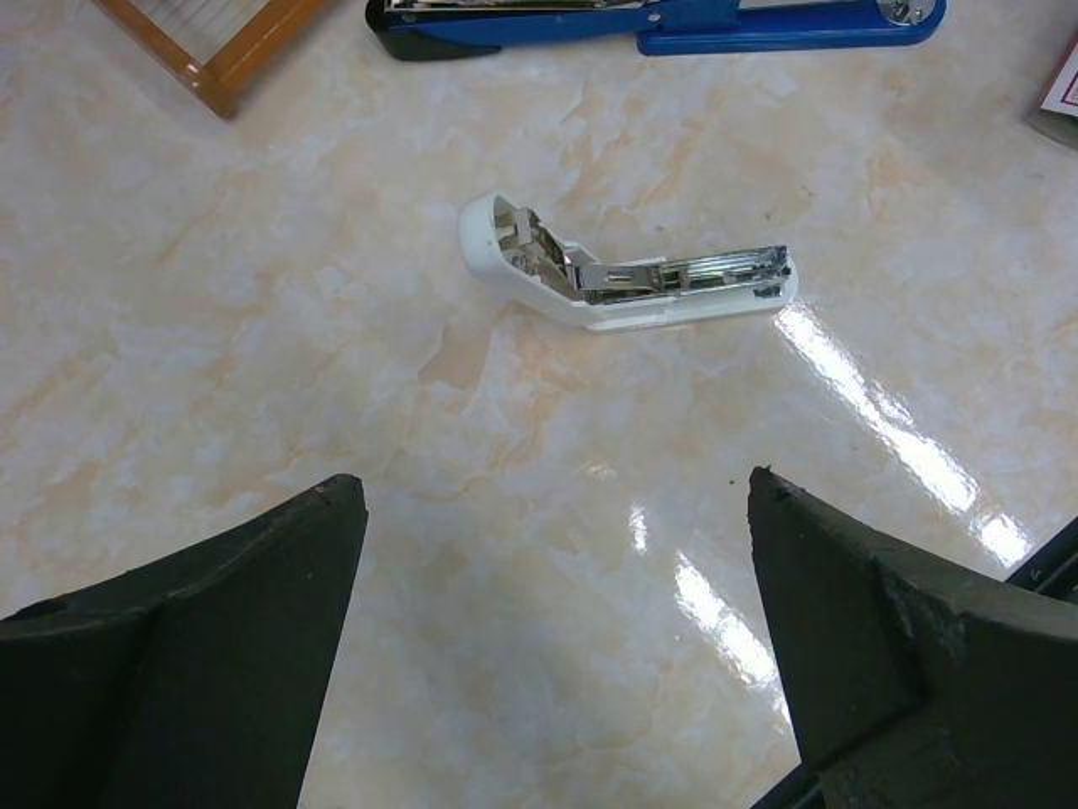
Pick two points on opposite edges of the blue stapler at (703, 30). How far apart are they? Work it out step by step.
Physical size: about 28.1 cm
Endpoints: (374, 30), (933, 30)
Size in pixels = 933 - 374 = 559 px
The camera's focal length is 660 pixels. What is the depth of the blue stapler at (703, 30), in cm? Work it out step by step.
Depth = focal length * physical size / size in pixels = 660 * 28.1 / 559 = 33.2 cm
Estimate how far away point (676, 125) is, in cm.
33.6
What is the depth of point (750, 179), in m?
0.329
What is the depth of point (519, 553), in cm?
31.1
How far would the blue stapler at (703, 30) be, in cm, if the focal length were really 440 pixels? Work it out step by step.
Depth = focal length * physical size / size in pixels = 440 * 28.1 / 559 = 22.1 cm
